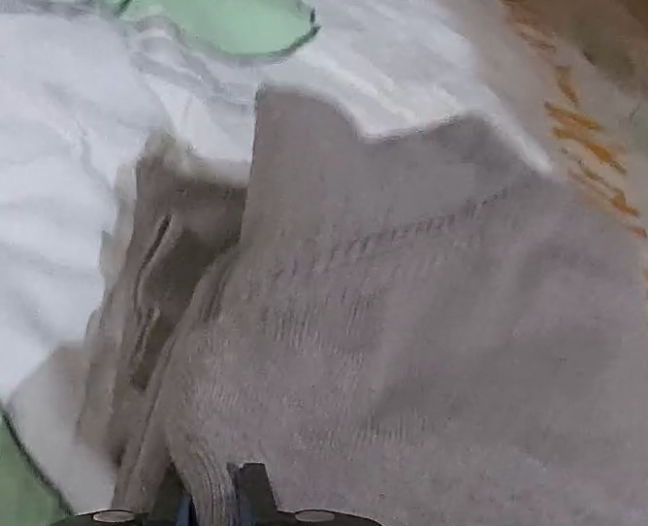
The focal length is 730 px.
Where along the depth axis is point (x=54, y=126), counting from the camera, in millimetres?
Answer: Roughly 260 millimetres from the viewpoint.
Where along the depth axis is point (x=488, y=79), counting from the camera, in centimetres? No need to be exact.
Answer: Looks like 65 centimetres.
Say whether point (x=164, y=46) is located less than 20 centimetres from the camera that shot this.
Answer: nope
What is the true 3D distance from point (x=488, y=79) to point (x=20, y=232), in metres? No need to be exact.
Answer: It's about 0.52 metres.
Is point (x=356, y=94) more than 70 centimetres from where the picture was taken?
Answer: nope
